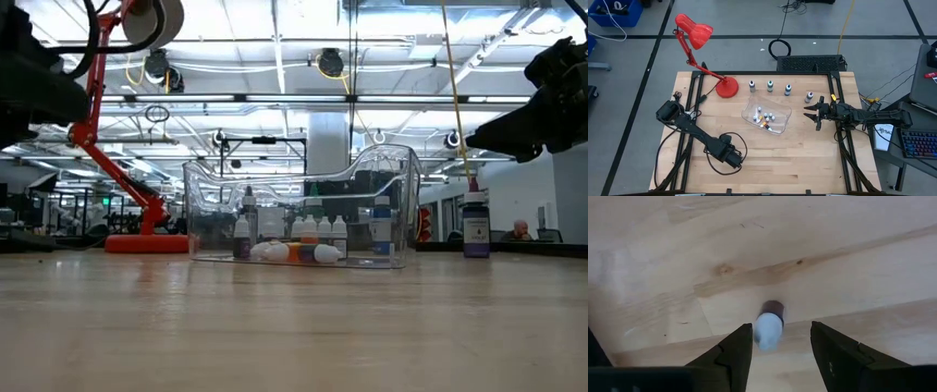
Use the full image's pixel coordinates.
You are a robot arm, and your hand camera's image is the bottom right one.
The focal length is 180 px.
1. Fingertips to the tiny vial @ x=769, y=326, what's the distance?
0.011 metres
